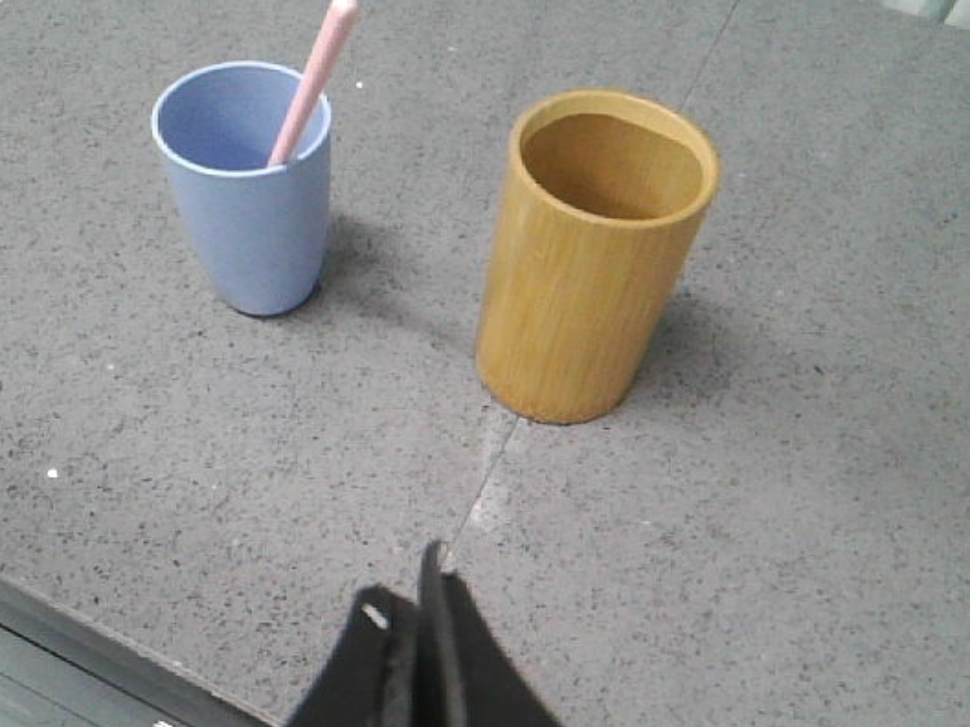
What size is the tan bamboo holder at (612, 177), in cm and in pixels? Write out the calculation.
Physical size ≈ 14.7 cm
Edge pixels: (508, 406), (640, 98)
Apparent size = sqrt((640 - 508)^2 + (406 - 98)^2) = 335 px
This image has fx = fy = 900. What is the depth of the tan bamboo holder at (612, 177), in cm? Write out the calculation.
Distance from the camera = focal length * physical size / apparent size = 900 * 14.7 / 335 = 39.5 cm
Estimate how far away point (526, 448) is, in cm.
42.7
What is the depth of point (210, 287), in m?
0.48
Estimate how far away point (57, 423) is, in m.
0.43
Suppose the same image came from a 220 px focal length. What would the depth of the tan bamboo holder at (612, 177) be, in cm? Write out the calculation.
Distance from the camera = focal length * physical size / apparent size = 220 * 14.7 / 335 = 9.7 cm
